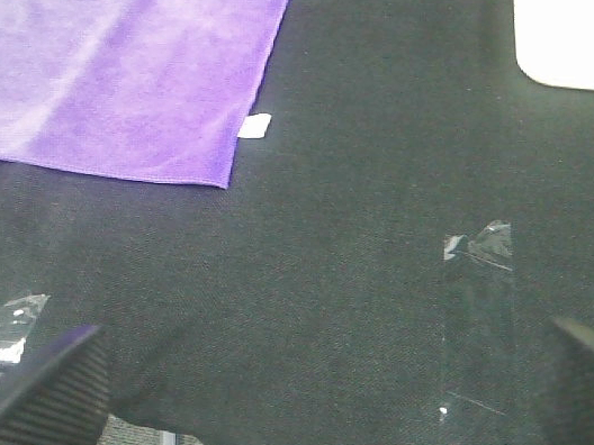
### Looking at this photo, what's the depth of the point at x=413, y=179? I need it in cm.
41.2 cm

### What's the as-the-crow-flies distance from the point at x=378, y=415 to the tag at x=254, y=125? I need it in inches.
9.4 in

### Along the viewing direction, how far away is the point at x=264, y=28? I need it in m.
0.510 m

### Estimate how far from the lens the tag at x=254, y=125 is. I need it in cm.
44.6 cm

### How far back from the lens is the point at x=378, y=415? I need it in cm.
32.4 cm

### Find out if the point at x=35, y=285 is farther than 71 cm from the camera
nope

